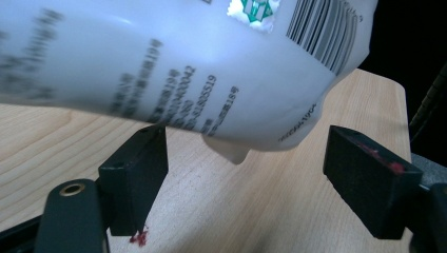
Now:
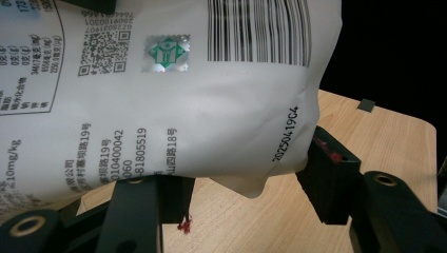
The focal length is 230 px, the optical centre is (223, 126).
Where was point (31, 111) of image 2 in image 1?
out of view
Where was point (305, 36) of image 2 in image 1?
moved
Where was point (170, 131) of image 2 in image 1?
moved
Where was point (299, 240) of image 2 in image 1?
[271, 212]
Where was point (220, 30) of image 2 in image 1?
moved
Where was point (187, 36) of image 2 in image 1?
out of view
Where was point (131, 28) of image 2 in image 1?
out of view
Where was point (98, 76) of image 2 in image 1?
out of view
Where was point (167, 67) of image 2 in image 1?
moved
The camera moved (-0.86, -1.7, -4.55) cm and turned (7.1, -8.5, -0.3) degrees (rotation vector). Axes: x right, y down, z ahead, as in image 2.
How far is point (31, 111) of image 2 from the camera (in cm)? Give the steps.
In image 1: out of view, so can't triangulate
Estimated depth: about 5.9 cm
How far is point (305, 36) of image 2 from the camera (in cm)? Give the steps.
In image 1: it moved, so can't triangulate
Estimated depth: about 6.3 cm
